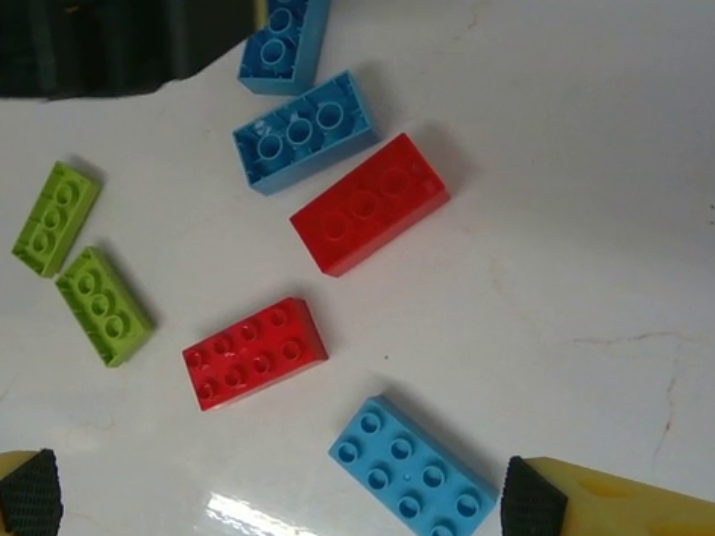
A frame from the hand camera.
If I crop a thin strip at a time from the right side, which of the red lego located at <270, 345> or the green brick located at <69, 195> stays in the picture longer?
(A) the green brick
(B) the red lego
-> (A)
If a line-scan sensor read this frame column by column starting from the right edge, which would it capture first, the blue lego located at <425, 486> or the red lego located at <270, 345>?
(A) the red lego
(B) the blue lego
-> (B)
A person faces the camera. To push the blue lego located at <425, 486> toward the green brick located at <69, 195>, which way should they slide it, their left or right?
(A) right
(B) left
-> (A)
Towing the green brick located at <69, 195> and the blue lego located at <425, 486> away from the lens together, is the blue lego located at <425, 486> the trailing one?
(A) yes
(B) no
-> (A)
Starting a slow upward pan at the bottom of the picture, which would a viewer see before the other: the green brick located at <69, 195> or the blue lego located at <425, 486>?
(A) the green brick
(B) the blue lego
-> (B)
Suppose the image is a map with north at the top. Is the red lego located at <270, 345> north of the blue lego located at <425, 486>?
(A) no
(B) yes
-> (B)
